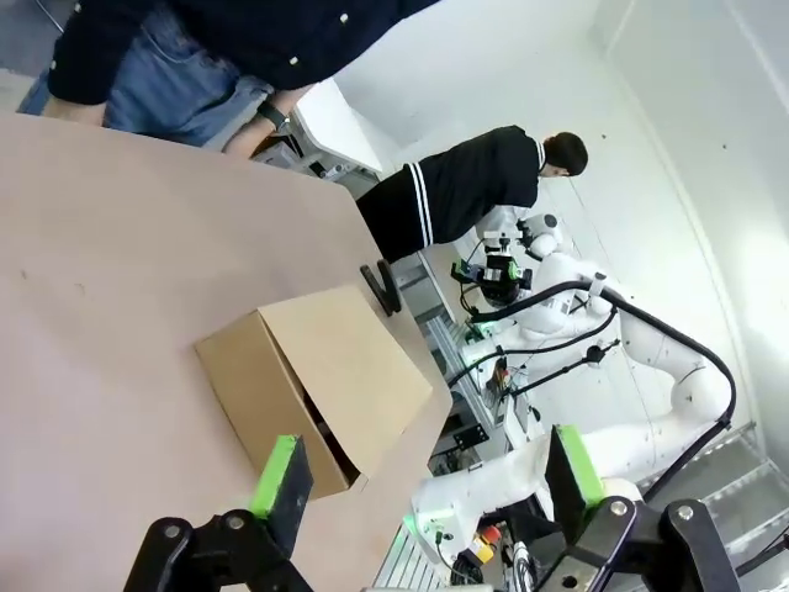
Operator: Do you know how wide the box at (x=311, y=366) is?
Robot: 0.187 m
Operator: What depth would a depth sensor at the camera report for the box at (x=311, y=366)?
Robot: 0.409 m
